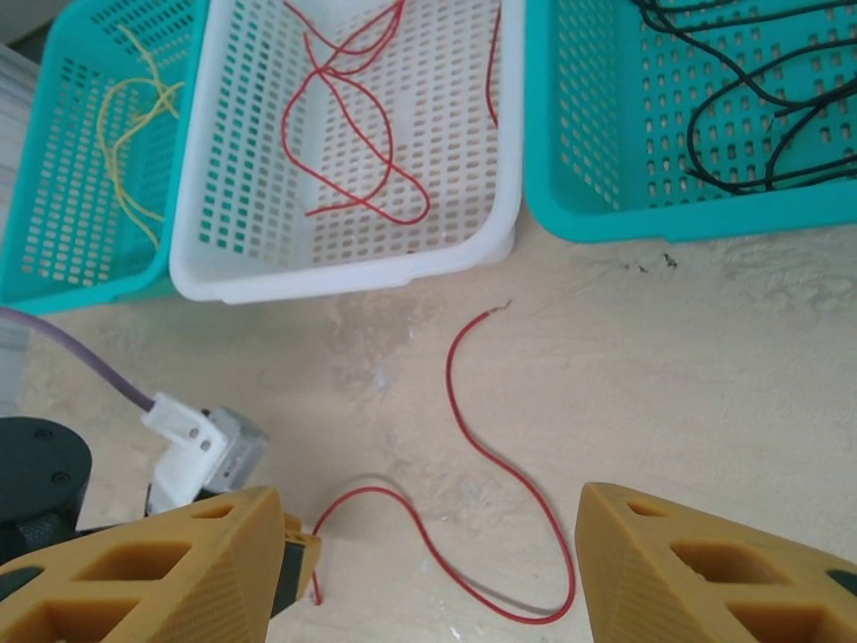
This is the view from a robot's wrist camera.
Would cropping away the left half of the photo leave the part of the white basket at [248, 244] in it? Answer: no
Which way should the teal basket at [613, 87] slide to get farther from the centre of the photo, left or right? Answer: right
